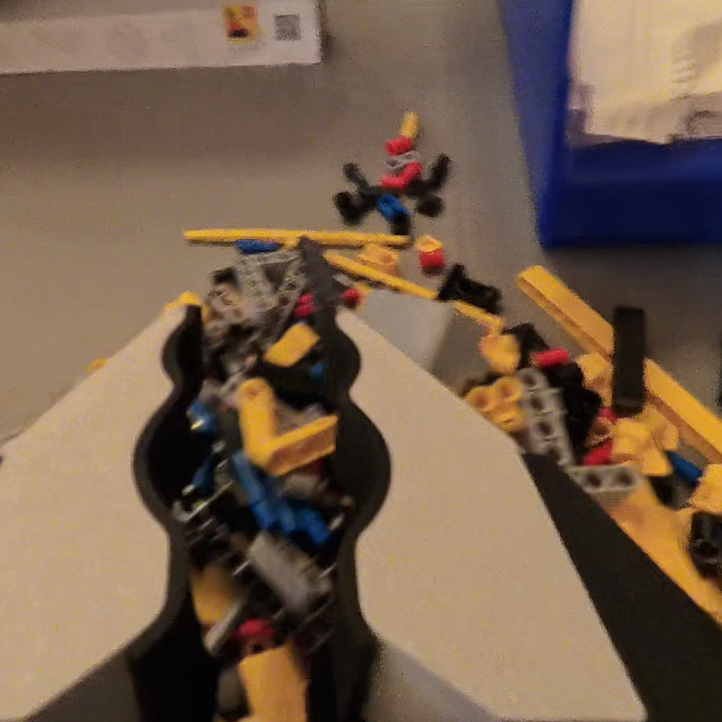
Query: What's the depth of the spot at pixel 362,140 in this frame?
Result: 313 millimetres.
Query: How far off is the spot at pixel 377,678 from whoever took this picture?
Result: 70 millimetres.
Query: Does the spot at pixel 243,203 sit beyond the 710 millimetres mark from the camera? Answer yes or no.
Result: No.
